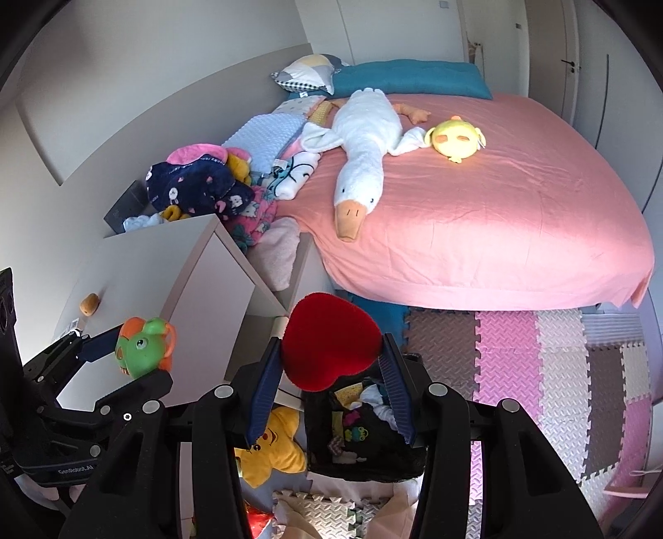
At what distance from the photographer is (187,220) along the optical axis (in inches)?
14.66

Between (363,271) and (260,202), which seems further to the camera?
(363,271)

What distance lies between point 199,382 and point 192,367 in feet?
0.095

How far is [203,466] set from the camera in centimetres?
4.4

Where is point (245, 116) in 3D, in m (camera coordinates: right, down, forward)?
(-0.454, -0.858, 1.093)

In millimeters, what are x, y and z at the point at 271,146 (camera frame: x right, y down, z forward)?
(-210, -463, 793)

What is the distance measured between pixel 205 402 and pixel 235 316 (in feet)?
1.255

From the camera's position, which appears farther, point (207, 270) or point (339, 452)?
point (339, 452)

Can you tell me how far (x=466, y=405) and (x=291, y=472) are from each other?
36.68 inches

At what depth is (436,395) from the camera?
72 millimetres

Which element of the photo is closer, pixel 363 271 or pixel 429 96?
pixel 363 271

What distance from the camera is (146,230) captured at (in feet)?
1.348

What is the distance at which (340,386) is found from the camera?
832 millimetres

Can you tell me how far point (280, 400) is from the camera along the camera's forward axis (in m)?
0.573

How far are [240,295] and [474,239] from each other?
619mm

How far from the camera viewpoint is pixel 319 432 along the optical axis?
0.687 m

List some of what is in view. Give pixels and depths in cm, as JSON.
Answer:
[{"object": "red heart", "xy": [329, 341], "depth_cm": 10.8}, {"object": "black bin", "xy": [365, 452], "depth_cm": 69.3}]

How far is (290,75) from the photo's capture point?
1267 mm
